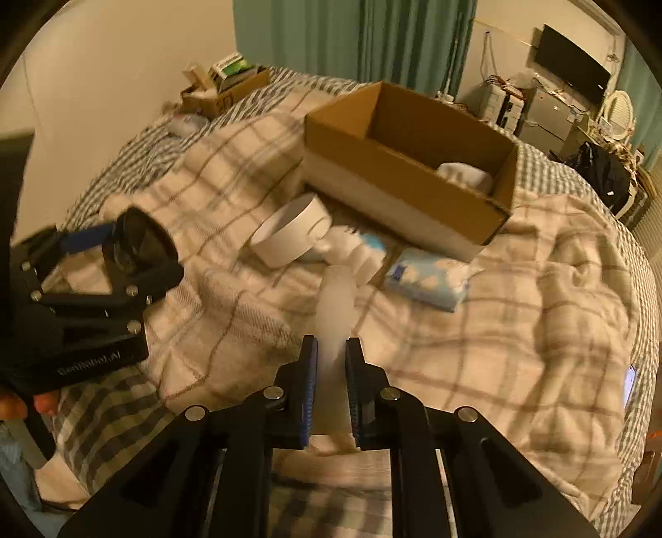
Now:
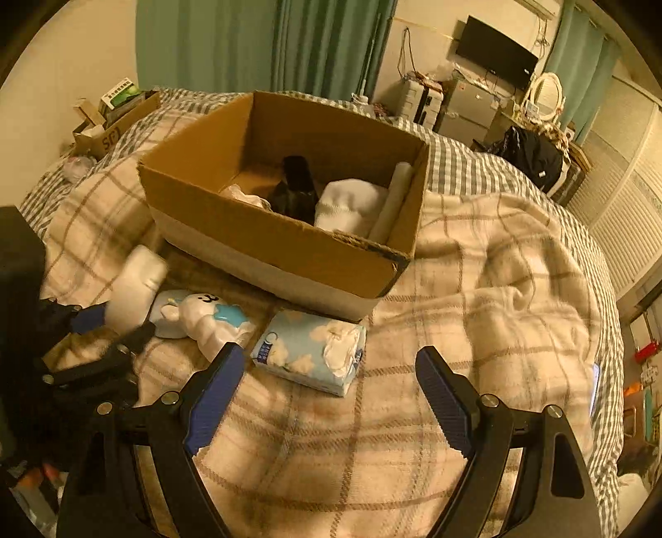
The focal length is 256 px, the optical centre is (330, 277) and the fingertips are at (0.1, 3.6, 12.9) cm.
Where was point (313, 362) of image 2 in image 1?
[437, 281]
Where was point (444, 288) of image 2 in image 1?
[523, 257]
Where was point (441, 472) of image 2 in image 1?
[521, 379]
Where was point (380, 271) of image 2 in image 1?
[490, 221]
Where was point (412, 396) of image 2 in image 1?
[502, 321]
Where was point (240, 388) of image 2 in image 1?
[376, 300]
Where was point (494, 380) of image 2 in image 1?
[557, 321]
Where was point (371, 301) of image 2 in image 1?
[478, 247]
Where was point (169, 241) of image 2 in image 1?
[313, 184]
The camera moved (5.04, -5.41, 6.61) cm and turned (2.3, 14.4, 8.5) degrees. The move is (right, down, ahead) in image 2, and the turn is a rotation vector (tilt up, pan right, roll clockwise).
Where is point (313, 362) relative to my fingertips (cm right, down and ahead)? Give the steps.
Match in image 1: (437, 281)
Lens distortion: small
Without the rotation = (437, 281) rotated by (-2.3, -14.4, -8.5) degrees = (368, 280)
Shift in y = 280 − 362 = -82 px
Pixels from centre = 280 − 277 = 3 px
Depth = (focal length × move down − pixels from centre × move ahead) / shift = (256 × (-5.41) − 3 × 6.61) / (-82) = (-1384.96 − 19.83) / (-82) = -1404.79 / (-82) = 17.1 cm
Right of the camera ≈ -1.2 cm
Down from the camera ≈ 5.9 cm
Offset = (right, down, depth) − fingertips = (-1.2, 5.9, 17.1) − (0.1, 3.6, 12.9) = (-1.3, 2.3, 4.2) cm
If I closed now, would that point be between the fingertips? no
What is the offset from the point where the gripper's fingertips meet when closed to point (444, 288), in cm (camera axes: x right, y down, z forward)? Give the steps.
Match in image 1: (523, 257)
Lens distortion: too large to triangulate
Depth ≈ 23.6 cm
Right of the camera ≈ 11.3 cm
Down from the camera ≈ 1.1 cm
Offset = (right, down, depth) − fingertips = (11.3, 1.1, 23.6) − (0.1, 3.6, 12.9) = (11.2, -2.5, 10.7) cm
If I closed now, would that point be between the fingertips? no
